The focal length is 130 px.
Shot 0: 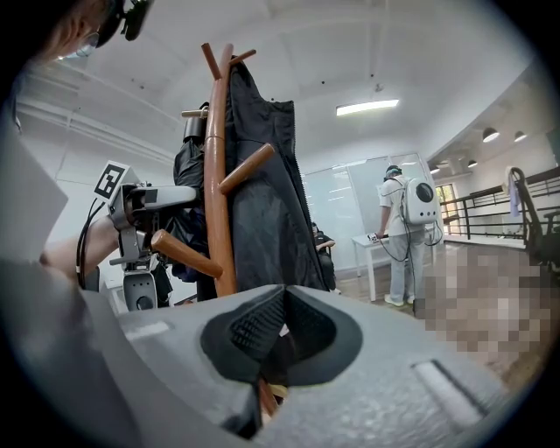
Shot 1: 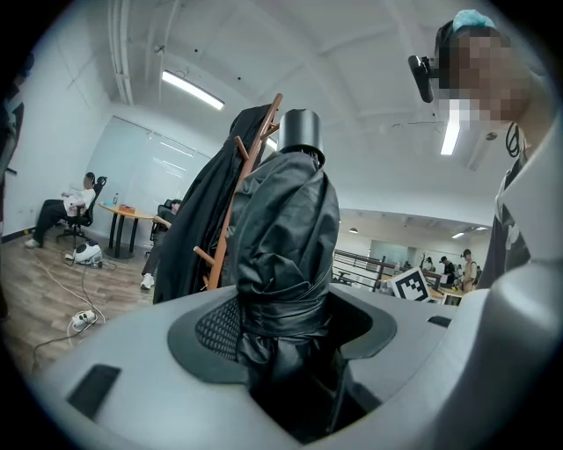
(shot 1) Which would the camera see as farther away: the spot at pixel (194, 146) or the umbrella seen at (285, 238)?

spot at pixel (194, 146)

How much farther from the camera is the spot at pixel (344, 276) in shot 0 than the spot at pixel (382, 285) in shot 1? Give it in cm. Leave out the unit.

217

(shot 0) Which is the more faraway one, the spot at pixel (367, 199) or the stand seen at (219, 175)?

spot at pixel (367, 199)

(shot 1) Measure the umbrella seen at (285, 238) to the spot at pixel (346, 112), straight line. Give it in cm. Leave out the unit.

337

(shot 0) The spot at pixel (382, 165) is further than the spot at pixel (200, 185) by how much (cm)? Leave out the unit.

247

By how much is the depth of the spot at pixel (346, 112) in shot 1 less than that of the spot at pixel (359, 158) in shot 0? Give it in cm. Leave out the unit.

76

